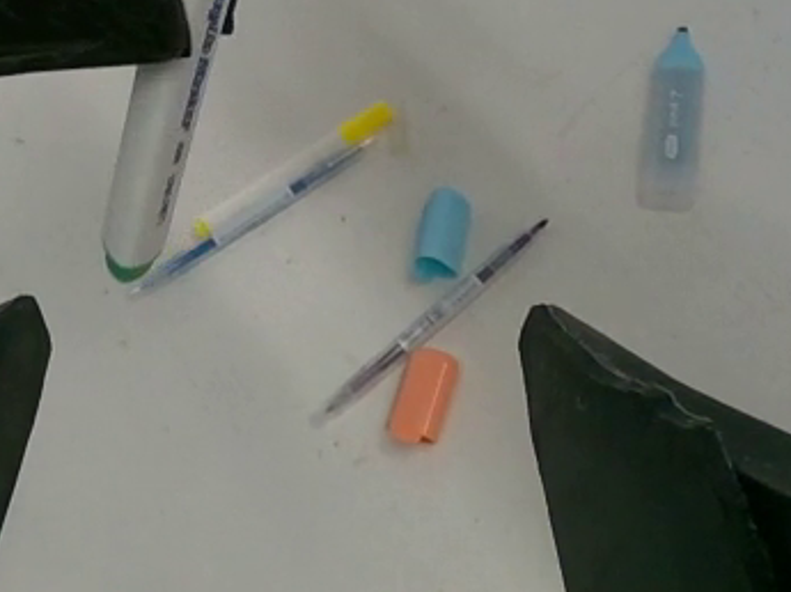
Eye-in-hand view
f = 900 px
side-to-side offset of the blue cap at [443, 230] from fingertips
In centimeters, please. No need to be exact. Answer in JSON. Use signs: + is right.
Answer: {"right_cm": 6}
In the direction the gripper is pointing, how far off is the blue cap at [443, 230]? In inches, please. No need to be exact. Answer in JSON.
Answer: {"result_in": 7}
